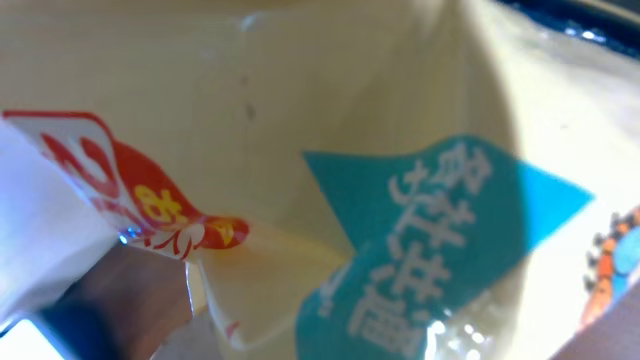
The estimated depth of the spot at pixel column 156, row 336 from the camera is 39.0 centimetres.
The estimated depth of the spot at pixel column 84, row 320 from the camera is 41.1 centimetres.
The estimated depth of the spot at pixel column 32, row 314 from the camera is 37.4 centimetres.
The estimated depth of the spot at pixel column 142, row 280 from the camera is 40.5 centimetres.
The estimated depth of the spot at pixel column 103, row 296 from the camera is 42.1 centimetres.
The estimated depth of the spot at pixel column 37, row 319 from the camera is 37.2 centimetres.
